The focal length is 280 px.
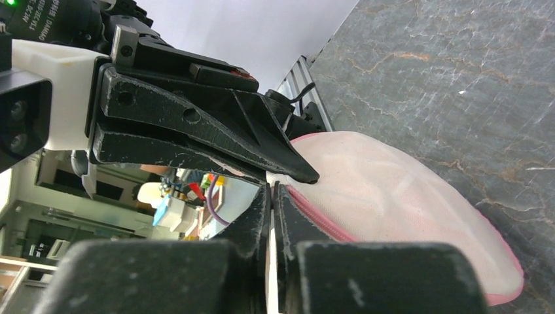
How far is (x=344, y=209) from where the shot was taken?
16.3 cm

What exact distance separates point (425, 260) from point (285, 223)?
0.200 ft

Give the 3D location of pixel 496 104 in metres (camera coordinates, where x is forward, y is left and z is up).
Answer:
(0.265, -0.208, 0.050)

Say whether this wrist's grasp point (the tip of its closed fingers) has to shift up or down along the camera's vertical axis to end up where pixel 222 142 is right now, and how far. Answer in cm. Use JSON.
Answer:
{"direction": "up", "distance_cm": 2.5}

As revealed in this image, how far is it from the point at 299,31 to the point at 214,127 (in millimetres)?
611

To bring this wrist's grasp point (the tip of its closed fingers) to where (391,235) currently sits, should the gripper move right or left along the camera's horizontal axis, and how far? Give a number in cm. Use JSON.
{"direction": "right", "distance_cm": 6.6}

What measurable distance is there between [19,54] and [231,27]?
0.601 m

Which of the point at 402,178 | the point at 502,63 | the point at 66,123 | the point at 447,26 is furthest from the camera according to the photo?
the point at 447,26

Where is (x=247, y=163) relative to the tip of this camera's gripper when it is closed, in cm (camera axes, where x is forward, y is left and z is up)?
(1.9, 1.5, 1.4)

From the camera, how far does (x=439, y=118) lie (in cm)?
31.3

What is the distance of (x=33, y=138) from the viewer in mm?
138

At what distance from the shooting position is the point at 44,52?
13.4cm

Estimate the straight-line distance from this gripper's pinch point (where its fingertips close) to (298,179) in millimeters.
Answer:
24

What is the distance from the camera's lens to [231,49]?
2.305 ft

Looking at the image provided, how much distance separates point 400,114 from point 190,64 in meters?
0.286

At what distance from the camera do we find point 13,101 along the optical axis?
12.0 cm

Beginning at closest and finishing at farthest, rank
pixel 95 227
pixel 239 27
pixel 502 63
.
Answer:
1. pixel 502 63
2. pixel 239 27
3. pixel 95 227

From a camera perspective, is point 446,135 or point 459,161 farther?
point 446,135

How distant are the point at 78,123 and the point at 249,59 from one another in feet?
2.026

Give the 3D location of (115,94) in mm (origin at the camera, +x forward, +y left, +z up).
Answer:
(138, 79, 31)

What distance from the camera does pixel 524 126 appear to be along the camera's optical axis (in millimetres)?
239

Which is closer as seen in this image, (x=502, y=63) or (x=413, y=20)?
(x=502, y=63)

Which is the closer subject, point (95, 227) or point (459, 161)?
point (459, 161)

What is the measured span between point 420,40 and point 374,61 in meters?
0.082

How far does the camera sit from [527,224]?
0.700 ft

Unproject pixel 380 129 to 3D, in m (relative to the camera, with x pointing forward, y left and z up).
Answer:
(0.386, -0.143, 0.039)

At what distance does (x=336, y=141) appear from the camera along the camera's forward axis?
200 millimetres
